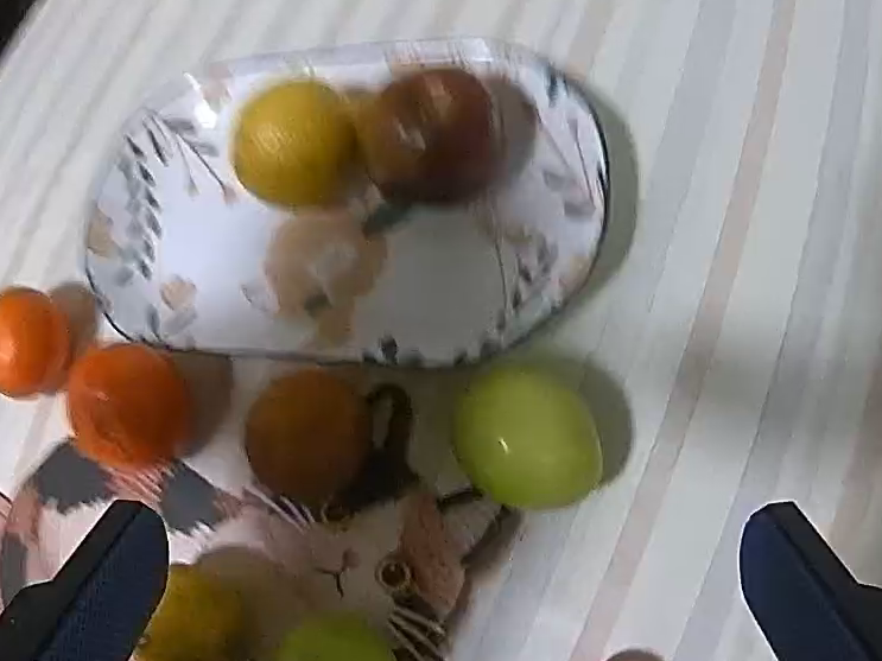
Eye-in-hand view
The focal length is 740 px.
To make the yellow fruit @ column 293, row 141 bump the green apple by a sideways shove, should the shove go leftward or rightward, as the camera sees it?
rightward

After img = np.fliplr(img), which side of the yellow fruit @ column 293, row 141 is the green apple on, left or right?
left

